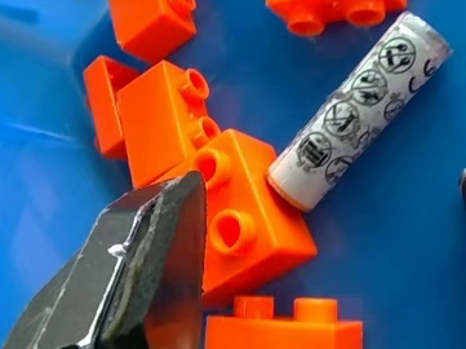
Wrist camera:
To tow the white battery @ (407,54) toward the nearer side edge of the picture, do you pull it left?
No
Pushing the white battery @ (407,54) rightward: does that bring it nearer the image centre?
No
